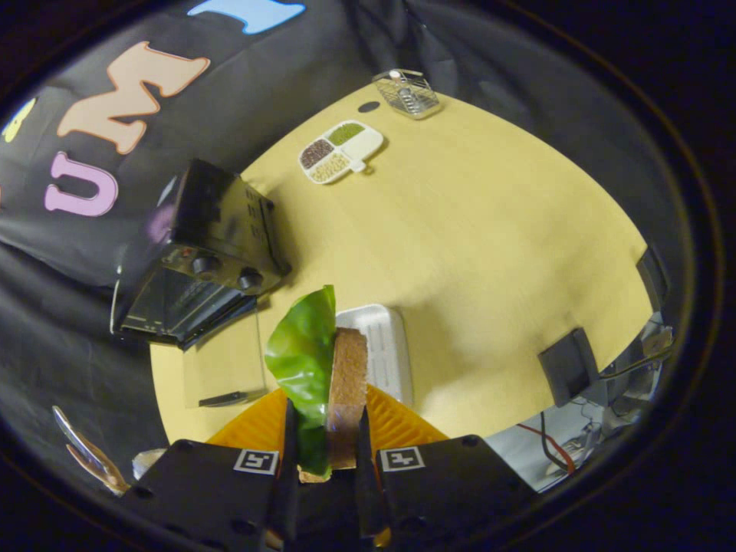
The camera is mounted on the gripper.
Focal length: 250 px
From where this photo was taken, how far away is the orange plate at pixel <250, 428>? I need it in centimeters. No need to be exact. Format: JSON
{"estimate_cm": 8}

Guess how far the food at pixel <334, 376> is from the lens. I need it in centimeters. No need to be exact. Format: JSON
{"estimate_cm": 10}

Estimate how far from the lens the white tray at pixel <386, 349> is. I need it in centimeters. No need to be exact. Format: JSON
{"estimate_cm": 26}

distance camera the toaster oven at pixel <200, 256>
I need it in centimeters. No need to be exact. Format: JSON
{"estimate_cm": 24}

